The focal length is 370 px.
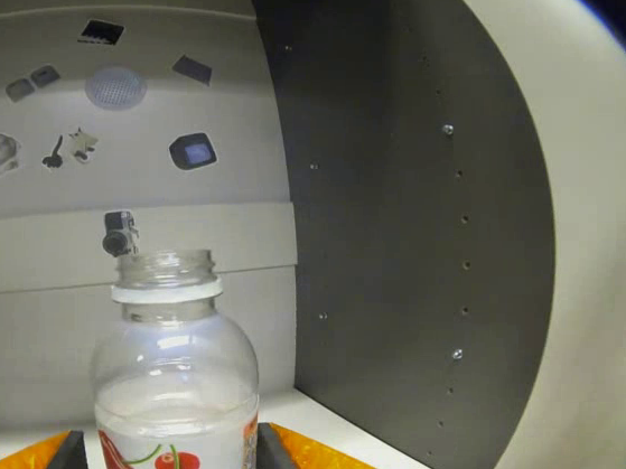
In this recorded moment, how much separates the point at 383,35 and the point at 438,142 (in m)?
0.11

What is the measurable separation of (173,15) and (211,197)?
0.926ft

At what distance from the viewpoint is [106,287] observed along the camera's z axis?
11.01 inches

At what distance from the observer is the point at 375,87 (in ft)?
0.91

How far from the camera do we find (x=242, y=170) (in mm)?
378

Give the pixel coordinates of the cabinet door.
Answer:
[604,234]

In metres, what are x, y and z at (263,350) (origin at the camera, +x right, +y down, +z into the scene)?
(-0.048, 0.142, 0.369)

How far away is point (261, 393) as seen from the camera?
0.37 m

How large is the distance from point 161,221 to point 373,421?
0.29 meters

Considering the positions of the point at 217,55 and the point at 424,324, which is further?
the point at 217,55

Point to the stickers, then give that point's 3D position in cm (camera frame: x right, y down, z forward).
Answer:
(105, 105), at (-19.4, -15.8, 30.1)

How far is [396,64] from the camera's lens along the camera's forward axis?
250mm

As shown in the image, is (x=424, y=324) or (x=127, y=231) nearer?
(x=424, y=324)

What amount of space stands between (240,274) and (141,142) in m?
0.18

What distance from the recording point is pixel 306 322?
0.38 m

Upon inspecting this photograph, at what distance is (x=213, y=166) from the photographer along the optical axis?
1.179ft

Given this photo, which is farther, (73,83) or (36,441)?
(73,83)

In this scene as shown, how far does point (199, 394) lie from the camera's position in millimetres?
101

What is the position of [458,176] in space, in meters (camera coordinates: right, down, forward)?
(0.101, -0.044, 0.224)
